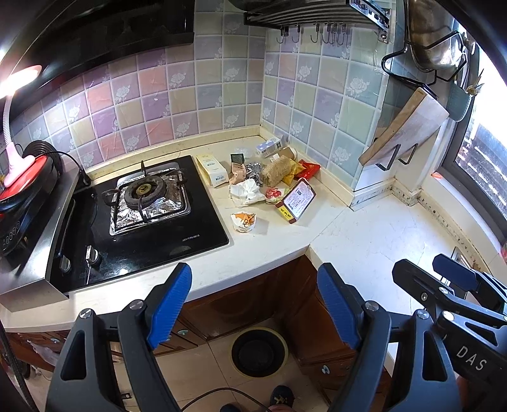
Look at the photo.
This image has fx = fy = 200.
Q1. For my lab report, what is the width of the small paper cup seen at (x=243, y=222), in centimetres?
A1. Edge to edge, the small paper cup seen at (x=243, y=222) spans 5 cm.

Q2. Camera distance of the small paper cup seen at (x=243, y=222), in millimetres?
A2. The small paper cup seen at (x=243, y=222) lies at roughly 407 mm from the camera.

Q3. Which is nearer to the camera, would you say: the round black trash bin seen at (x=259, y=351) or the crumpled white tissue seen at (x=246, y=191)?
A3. Weighing the round black trash bin seen at (x=259, y=351) against the crumpled white tissue seen at (x=246, y=191) for camera distance, the nearer is the crumpled white tissue.

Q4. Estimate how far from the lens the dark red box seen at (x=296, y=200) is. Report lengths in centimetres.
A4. From where the picture was taken, the dark red box seen at (x=296, y=200) is about 45 cm away.

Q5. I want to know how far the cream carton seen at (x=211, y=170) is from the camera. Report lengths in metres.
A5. From the viewpoint of this photo, the cream carton seen at (x=211, y=170) is 0.52 m away.

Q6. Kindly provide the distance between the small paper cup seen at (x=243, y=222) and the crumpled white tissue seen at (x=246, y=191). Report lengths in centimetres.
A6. The 3D distance between the small paper cup seen at (x=243, y=222) and the crumpled white tissue seen at (x=246, y=191) comes to 10 cm.

